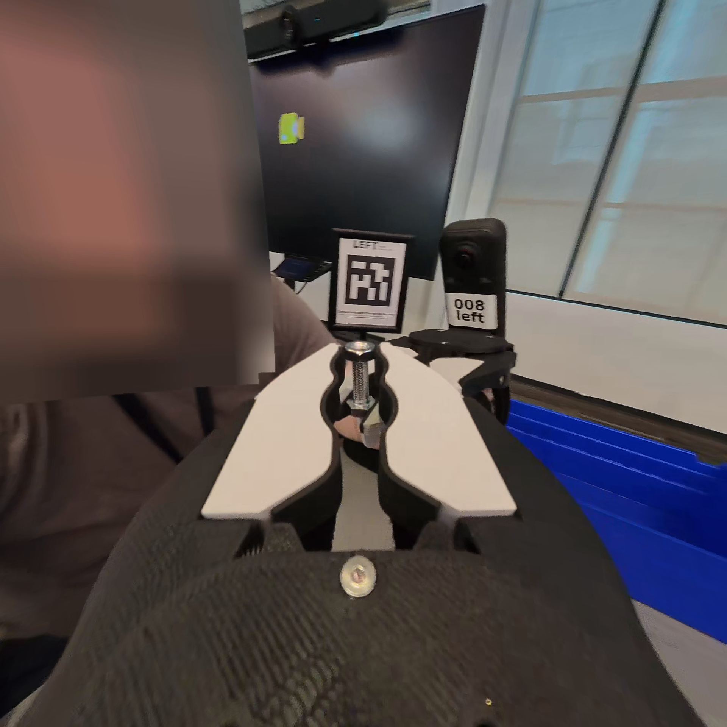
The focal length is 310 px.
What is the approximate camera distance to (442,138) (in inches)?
49.80

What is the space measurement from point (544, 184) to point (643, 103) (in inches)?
25.26

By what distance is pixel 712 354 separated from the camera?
2.084 m

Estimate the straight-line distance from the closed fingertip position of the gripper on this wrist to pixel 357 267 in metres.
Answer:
0.843

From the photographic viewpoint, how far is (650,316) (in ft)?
7.221

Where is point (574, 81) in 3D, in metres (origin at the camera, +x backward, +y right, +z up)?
(-2.126, 1.474, 1.962)

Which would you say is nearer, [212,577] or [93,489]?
[212,577]

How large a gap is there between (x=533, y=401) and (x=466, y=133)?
2078 millimetres

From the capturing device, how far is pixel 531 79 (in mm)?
2236

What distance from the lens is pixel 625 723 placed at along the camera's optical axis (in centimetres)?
3.7

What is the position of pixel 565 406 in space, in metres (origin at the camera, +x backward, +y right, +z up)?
(-2.388, 1.582, -0.337)

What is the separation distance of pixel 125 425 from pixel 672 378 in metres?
3.143

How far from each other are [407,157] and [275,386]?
5.172 feet

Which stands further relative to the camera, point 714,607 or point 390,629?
point 714,607

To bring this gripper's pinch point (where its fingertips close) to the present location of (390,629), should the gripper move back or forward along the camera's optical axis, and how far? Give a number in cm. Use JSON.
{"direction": "back", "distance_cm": 10.1}

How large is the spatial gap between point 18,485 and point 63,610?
20.6 centimetres

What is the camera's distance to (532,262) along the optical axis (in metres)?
2.543

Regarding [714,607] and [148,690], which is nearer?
[148,690]

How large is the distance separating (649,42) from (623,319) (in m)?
1.719

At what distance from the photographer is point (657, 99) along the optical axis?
1954 mm

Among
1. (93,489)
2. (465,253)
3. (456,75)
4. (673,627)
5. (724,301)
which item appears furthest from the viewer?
(724,301)

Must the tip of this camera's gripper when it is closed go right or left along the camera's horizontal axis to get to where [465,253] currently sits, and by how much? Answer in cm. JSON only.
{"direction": "right", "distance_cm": 7.3}

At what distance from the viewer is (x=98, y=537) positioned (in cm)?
30.1

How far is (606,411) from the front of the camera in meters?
2.384

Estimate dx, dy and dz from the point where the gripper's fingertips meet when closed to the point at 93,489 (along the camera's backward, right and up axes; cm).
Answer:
(-14.3, -25.4, -12.6)

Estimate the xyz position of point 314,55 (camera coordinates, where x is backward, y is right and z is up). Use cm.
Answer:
(-145.1, -23.3, 146.4)

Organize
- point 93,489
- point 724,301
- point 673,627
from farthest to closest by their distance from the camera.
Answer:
point 724,301 > point 673,627 > point 93,489
